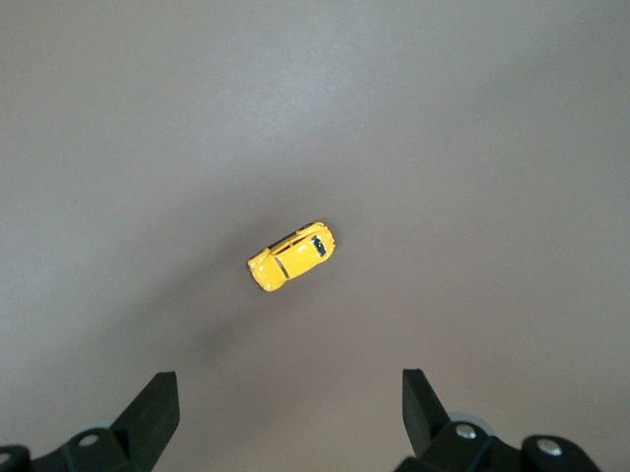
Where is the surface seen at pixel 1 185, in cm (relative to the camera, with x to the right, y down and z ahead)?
(-34.6, -5.7, 41.4)

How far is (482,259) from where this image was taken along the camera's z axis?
1.684 ft

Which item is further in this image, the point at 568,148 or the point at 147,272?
the point at 568,148

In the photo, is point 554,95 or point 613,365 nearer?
point 554,95

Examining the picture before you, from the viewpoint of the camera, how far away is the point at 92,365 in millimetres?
471

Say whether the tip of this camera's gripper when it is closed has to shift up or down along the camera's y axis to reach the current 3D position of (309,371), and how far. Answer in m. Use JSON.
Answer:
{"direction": "down", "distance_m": 0.121}

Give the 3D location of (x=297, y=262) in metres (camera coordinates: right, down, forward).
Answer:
(-0.023, 0.029, 0.448)

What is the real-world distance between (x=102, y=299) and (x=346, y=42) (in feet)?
1.366

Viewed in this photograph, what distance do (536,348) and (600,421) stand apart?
19.0cm

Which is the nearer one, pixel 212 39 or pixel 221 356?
pixel 212 39

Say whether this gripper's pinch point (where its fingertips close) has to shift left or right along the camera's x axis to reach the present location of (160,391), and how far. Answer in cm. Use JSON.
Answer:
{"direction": "left", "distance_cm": 4.4}

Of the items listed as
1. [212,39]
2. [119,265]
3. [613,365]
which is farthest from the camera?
[613,365]

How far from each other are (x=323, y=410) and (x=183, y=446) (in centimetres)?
19.5

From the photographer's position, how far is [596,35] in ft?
1.536

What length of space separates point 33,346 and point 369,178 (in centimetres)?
45.6

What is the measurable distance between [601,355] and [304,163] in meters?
0.539

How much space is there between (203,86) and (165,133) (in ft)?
0.221

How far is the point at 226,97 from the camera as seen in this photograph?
427 millimetres

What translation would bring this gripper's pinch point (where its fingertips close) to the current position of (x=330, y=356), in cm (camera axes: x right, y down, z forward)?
(2.8, 10.1, 35.1)

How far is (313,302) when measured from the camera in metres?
0.495

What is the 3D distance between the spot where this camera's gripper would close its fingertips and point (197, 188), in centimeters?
33.0

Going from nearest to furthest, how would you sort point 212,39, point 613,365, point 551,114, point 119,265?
point 212,39
point 119,265
point 551,114
point 613,365

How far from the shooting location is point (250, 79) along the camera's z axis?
426mm

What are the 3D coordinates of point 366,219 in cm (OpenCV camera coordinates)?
(6.2, -2.2, 48.1)

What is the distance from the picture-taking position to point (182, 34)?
0.407 m

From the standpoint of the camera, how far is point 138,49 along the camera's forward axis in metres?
0.404

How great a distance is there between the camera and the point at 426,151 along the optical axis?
0.471m
